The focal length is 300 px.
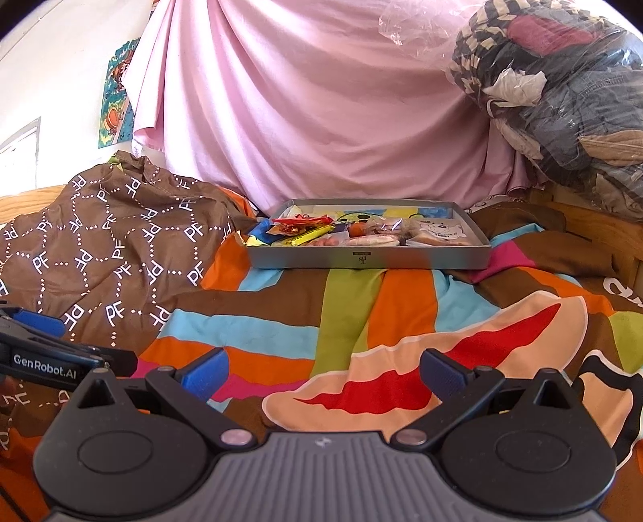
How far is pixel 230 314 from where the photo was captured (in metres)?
0.34

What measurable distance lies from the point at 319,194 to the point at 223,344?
40.8 centimetres

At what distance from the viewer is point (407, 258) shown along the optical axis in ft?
1.26

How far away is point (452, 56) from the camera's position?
1.294 ft

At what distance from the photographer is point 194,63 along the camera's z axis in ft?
1.74

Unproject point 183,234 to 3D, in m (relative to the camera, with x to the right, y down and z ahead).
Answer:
(-0.215, -0.068, 0.414)

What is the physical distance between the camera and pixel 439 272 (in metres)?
0.38

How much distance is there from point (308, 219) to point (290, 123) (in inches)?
9.78

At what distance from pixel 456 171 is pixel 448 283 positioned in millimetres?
339

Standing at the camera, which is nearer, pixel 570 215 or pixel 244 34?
pixel 570 215

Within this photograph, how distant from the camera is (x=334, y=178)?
592 millimetres

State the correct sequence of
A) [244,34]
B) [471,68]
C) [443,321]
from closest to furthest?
[443,321] < [471,68] < [244,34]

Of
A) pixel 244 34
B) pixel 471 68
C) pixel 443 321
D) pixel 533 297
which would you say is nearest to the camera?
pixel 533 297

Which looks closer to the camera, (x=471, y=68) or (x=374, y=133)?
(x=471, y=68)

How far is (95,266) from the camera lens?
34.5 cm

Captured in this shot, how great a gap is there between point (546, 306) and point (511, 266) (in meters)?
0.11

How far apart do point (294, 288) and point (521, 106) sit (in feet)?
1.56

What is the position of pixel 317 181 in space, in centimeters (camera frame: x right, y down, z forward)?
(-1.6, -20.4, 60.2)

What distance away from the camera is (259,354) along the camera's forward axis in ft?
1.00

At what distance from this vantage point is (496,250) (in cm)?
37.8

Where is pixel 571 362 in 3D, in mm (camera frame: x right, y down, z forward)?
(205, 69, 176)

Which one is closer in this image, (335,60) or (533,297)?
(533,297)

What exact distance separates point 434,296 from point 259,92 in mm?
589
